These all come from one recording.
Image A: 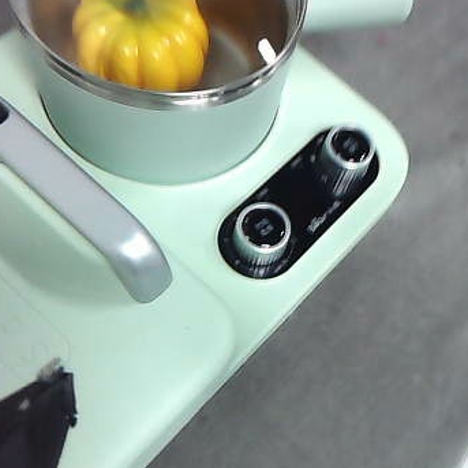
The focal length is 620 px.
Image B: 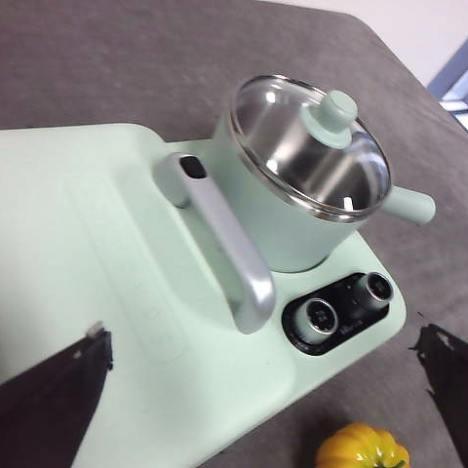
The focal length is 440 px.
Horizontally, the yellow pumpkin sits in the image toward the right.
